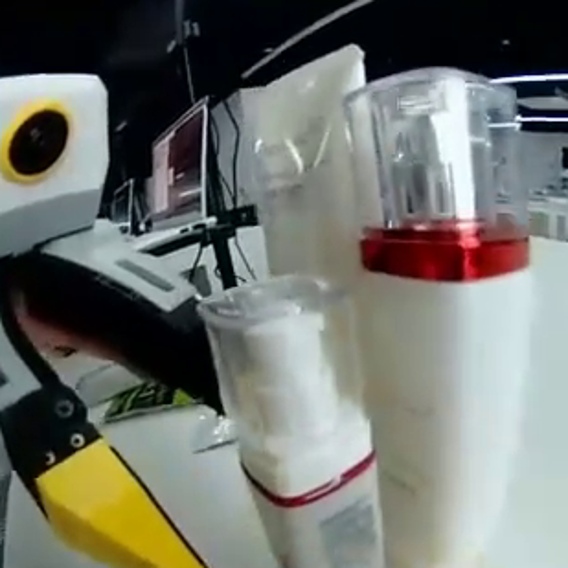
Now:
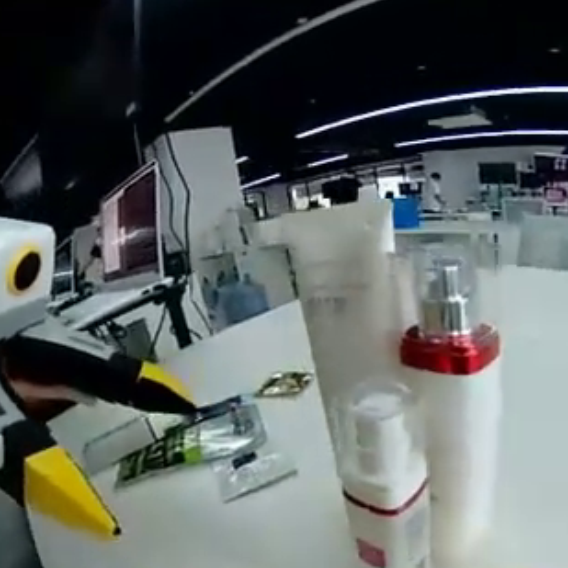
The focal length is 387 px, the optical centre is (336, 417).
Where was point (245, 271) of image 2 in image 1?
hidden
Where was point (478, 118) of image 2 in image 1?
[564, 102]
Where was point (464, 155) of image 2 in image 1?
[548, 139]
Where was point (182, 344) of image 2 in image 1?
[226, 286]
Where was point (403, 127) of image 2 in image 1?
hidden
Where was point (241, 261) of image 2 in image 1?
hidden
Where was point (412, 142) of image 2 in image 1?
hidden
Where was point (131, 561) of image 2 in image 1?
hidden
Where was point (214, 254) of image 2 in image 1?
hidden
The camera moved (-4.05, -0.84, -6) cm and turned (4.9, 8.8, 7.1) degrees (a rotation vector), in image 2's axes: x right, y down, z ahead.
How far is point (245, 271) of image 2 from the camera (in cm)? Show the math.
Same point in image 1: hidden, so can't triangulate
Depth ~ 361.5 cm
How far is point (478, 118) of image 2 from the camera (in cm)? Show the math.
Same point in image 1: (564, 102)
Lens distortion: too large to triangulate
Depth ~ 405.0 cm
